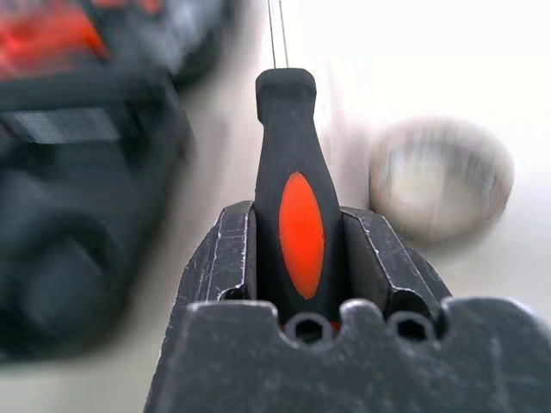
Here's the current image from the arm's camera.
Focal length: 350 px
Determine the physical width of the tape roll.
a. 52 millimeters
b. 25 millimeters
a
Guess how far the tape roll is from the lens.
a. 268 millimeters
b. 95 millimeters
c. 190 millimeters
d. 134 millimeters
d
Please give distance of the black-and-orange screwdriver from the tape roll.
a. 37 millimeters
b. 174 millimeters
c. 80 millimeters
c
